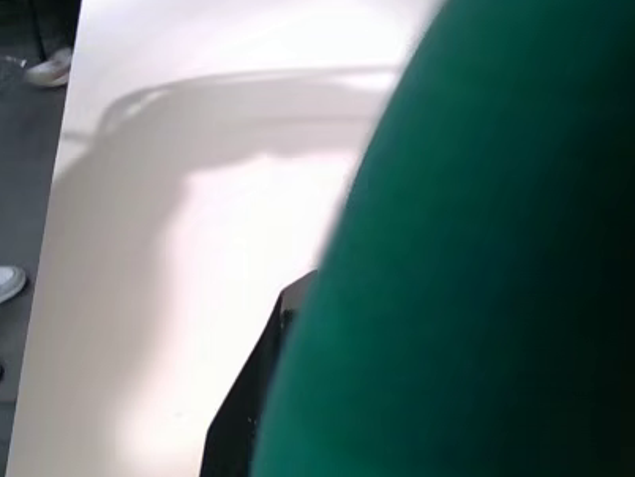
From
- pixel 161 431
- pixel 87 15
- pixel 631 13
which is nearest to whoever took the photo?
pixel 631 13

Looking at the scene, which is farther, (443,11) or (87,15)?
(87,15)

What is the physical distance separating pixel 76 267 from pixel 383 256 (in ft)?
0.92

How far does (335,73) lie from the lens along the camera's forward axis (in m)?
0.39

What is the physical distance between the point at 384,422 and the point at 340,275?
0.02m

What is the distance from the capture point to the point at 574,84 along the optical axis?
0.06 m

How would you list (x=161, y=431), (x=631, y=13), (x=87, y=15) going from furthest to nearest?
(x=87, y=15), (x=161, y=431), (x=631, y=13)

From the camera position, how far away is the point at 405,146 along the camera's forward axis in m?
0.06

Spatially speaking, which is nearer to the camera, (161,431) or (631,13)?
(631,13)

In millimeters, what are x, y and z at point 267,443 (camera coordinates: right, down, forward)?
(-5, 21, 65)

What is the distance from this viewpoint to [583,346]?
0.202 ft

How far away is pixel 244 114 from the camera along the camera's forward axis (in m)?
0.38

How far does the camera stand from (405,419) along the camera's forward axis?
0.204 ft

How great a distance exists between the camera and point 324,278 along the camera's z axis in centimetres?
7.1

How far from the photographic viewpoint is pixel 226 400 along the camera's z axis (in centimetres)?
7.5

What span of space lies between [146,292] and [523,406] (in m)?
0.26

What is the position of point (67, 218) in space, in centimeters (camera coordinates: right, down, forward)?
(-13.5, -1.1, 33.4)

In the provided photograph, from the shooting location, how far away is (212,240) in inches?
12.31

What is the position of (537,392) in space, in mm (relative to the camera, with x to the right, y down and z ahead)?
(22, 15, 62)

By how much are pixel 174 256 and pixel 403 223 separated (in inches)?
10.18
